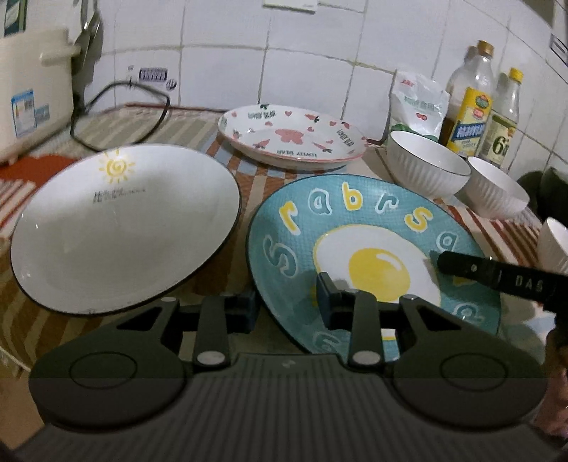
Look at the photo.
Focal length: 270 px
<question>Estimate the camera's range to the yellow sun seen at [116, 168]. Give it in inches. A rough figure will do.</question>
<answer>9 inches or so.</answer>
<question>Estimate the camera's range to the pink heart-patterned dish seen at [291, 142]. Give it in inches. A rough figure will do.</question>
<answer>14 inches or so.</answer>
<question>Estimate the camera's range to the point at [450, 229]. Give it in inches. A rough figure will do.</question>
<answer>9 inches or so.</answer>
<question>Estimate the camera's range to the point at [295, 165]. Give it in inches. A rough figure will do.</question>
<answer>11 inches or so.</answer>
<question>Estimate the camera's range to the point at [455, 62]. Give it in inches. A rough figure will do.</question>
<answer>14 inches or so.</answer>
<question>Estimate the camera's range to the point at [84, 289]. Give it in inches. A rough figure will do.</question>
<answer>5 inches or so.</answer>
